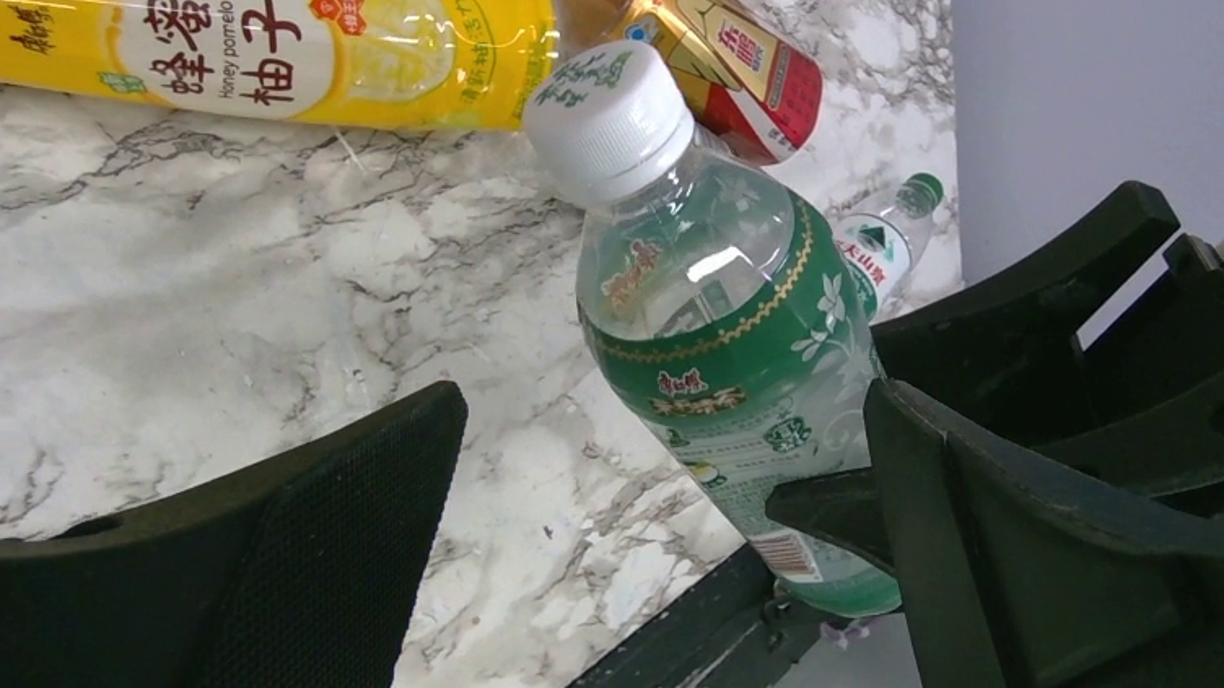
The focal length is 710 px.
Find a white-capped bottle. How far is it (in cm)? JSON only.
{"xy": [721, 309], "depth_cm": 14.5}
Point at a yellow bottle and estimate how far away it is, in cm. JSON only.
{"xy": [217, 12], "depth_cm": 19.5}
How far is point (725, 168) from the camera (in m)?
0.15
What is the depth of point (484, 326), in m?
0.33
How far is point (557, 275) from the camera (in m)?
0.36
